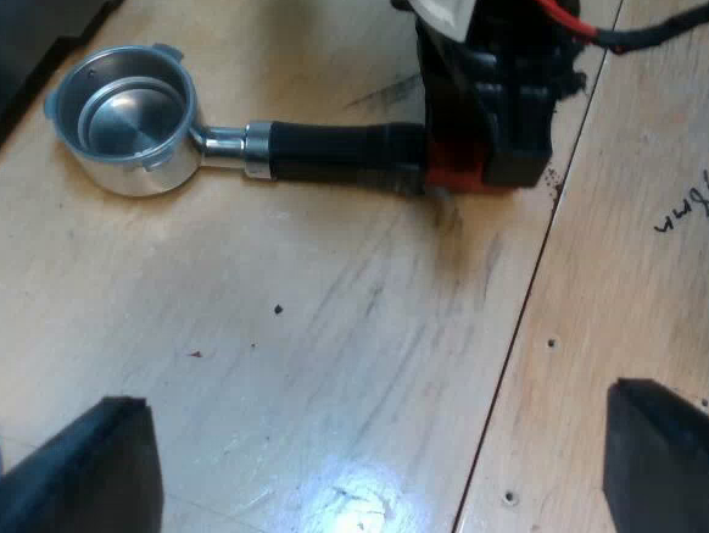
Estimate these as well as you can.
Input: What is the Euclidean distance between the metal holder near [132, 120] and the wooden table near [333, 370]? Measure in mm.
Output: 147 millimeters
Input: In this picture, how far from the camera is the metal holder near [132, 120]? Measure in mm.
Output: 343 millimeters
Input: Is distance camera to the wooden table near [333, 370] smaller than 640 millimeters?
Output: yes
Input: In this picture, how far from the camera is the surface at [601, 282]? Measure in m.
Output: 0.343 meters
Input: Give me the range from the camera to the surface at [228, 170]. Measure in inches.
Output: 14.0 inches
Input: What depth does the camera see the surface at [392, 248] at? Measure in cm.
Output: 34.3 centimeters
